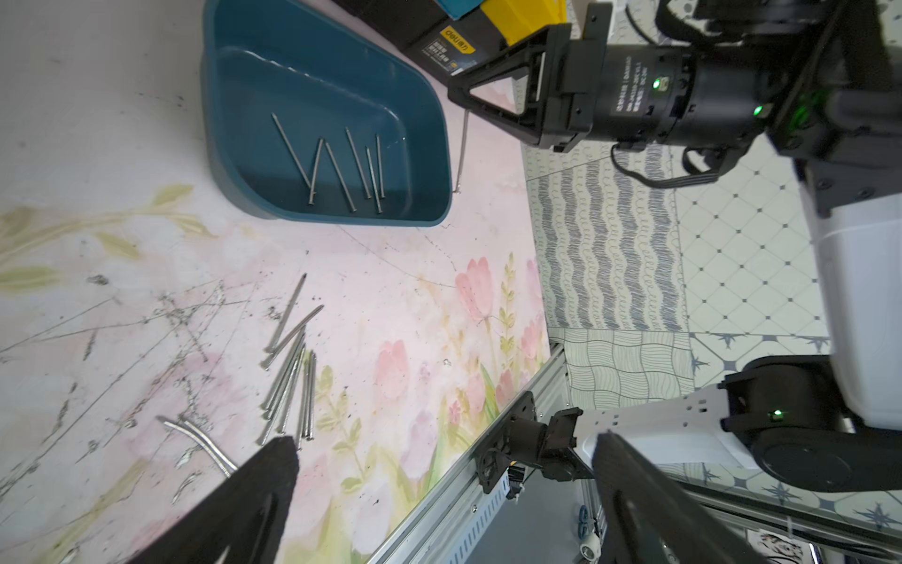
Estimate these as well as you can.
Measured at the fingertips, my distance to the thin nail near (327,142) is 32.2cm.
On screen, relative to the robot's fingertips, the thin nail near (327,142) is higher.
